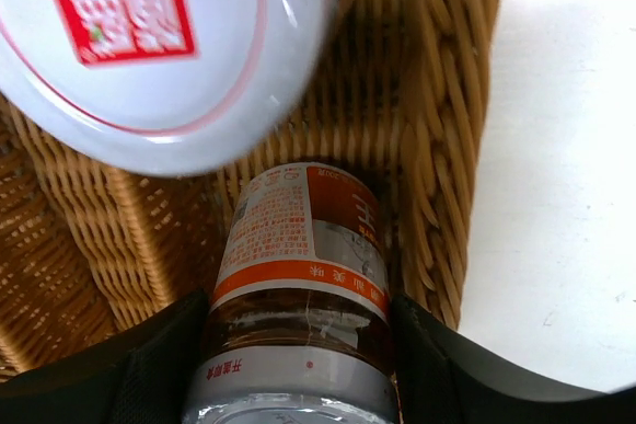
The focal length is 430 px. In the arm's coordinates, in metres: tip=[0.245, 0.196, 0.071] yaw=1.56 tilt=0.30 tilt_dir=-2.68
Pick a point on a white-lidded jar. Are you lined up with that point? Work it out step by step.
White-lidded jar: at (301, 258)
Going straight down, the gripper lands at: (299, 300)
Offset right in the picture ≈ 0.003 m
Offset up in the picture ≈ 0.029 m
Picture right, in the arm's axes = (cos(yaw), sin(yaw)) = (cos(1.56), sin(1.56)) = (0.011, 1.000)
Picture up, in the arm's axes = (-sin(yaw), cos(yaw)) = (-1.000, 0.011)
Move = offset right × picture right + offset up × picture up = 0.003 × (0.011, 1.000) + 0.029 × (-1.000, 0.011) = (-0.029, 0.003) m
New position = tip + move = (0.245, 0.196) + (-0.029, 0.003) = (0.216, 0.199) m
Length of the move = √((-0.029)² + 0.003²) = 0.029 m
Lined up (within 0.02 m)? 0.029 ≥ 0.02, so no
